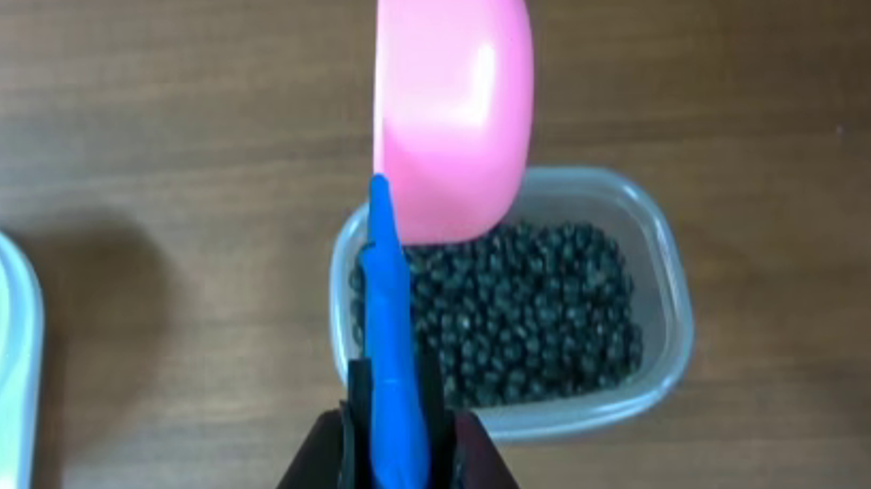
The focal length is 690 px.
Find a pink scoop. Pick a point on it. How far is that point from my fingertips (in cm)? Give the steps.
Where the fingertips would meet: pixel (401, 447), depth ≈ 9.5 cm
Pink scoop: pixel (455, 41), depth ≈ 13.0 cm
Forward = object depth - fingertip depth = 13.0 - 9.5 = 3.5 cm
Right of the fingertips ≈ 1.0 cm
Down from the fingertips ≈ -6.3 cm
Straight-line distance = √(forward² + right² + down²) = √(3.5² + 1.0² + (-6.3)²) = 7.3 cm
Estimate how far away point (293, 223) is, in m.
0.413
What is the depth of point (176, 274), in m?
0.405
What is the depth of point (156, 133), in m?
0.441
